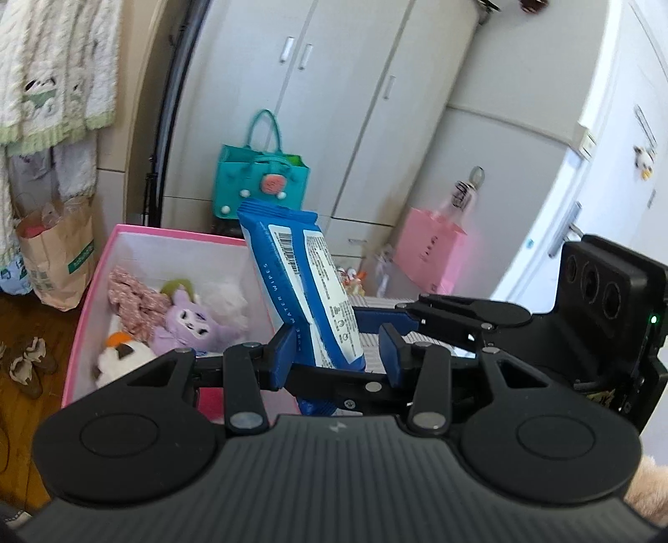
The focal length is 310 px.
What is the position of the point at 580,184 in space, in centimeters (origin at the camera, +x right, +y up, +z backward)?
(81.0, 24.2, -77.9)

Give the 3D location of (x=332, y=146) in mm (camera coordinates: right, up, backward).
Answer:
(-13, 423, -1144)

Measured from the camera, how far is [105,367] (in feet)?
0.742

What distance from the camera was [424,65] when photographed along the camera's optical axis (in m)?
1.060

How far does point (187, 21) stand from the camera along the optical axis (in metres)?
0.819

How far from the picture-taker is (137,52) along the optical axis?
2.414 ft

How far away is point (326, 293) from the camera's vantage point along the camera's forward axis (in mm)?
191

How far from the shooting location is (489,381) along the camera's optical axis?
7.5cm

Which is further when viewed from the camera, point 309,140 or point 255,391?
point 309,140

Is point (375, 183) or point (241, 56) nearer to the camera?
point (241, 56)

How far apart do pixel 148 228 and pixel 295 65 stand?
2.721 ft

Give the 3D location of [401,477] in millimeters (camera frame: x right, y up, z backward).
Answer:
(11, -36, -42)

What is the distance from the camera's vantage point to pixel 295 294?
0.172m

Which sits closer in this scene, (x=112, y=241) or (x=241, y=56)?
(x=112, y=241)

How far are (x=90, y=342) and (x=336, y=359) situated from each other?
247 mm

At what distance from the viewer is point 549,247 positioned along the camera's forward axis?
0.888 meters

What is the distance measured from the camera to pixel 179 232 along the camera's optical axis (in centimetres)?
38.5

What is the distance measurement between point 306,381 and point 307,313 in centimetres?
4.7

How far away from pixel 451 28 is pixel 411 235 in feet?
3.057

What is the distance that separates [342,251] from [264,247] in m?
1.281

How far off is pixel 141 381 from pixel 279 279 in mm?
109

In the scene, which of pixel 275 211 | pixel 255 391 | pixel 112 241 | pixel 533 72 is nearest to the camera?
pixel 255 391

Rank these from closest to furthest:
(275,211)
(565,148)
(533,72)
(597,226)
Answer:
1. (275,211)
2. (565,148)
3. (533,72)
4. (597,226)
